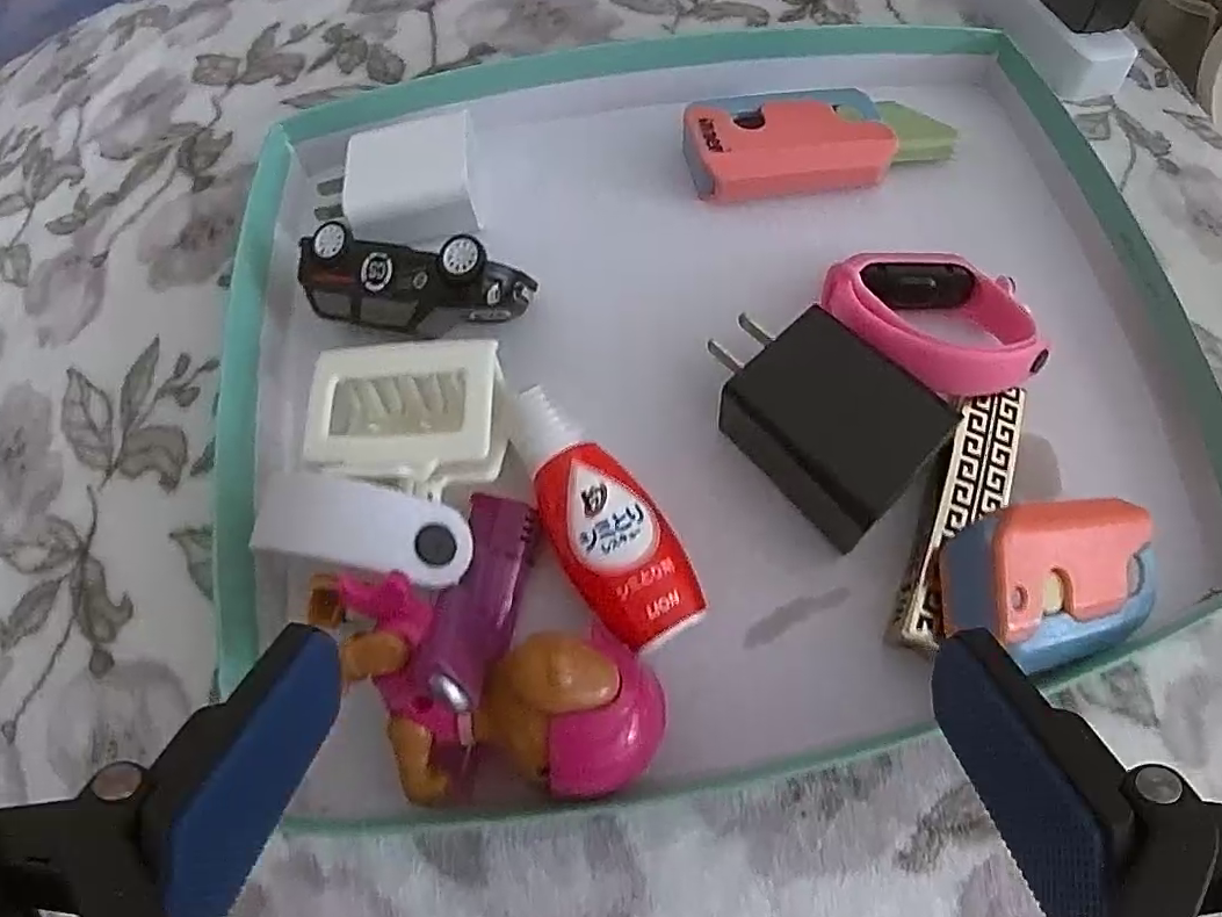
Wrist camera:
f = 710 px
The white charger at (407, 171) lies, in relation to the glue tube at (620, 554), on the left side of it in the image.
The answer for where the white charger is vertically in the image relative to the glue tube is up.
